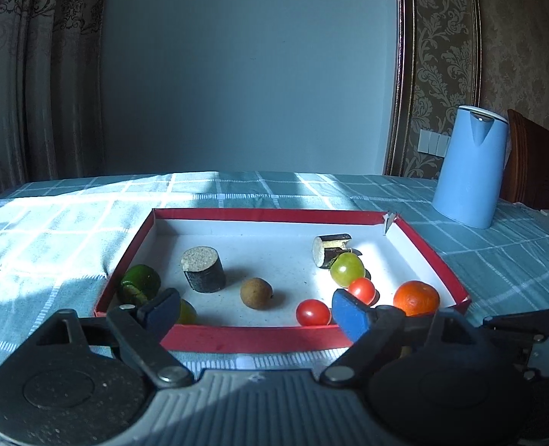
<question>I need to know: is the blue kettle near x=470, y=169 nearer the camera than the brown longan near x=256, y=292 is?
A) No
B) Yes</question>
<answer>A</answer>
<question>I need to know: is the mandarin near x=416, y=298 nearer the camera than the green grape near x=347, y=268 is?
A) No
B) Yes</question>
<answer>B</answer>
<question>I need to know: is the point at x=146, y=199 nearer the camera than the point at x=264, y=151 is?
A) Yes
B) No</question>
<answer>A</answer>
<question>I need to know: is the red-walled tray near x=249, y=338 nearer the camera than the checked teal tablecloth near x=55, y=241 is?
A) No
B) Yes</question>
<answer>B</answer>
